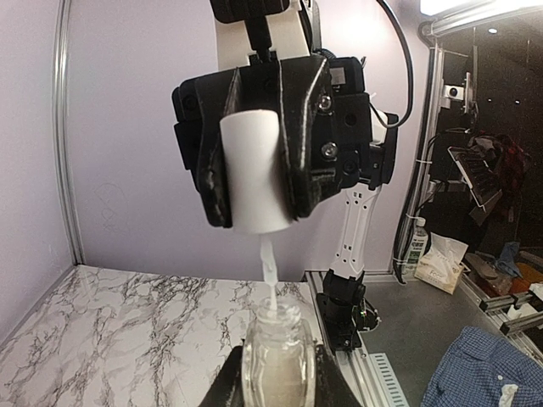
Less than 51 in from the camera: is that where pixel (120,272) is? Yes.
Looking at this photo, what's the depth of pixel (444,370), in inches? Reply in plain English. Roughly 18.3 in from the viewpoint.
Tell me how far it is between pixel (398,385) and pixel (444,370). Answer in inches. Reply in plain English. Best guess: 4.6 in.
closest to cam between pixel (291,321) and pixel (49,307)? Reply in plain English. Pretty sure it's pixel (291,321).
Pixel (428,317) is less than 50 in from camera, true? Yes.
